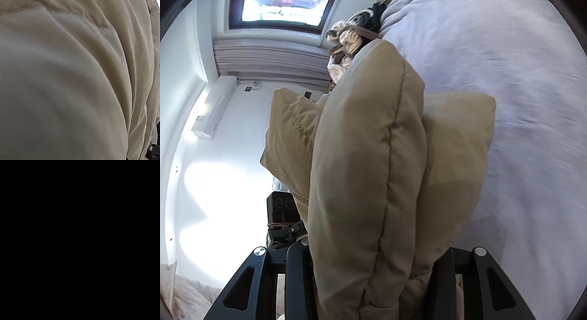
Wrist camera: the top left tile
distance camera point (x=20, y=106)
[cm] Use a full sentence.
Measured from the camera, point (x=20, y=106) is 5.0 cm away.
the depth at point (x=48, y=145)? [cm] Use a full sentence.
Point (x=48, y=145) is at a depth of 5.1 cm.
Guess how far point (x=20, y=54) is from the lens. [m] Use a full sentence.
The camera sees point (x=20, y=54) at a depth of 0.055 m.
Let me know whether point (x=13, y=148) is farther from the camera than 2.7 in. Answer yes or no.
no
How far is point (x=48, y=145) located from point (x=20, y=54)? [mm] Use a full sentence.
Taking depth into account, point (x=48, y=145) and point (x=20, y=54) are 29 mm apart.
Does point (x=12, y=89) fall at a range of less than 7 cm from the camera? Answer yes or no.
yes
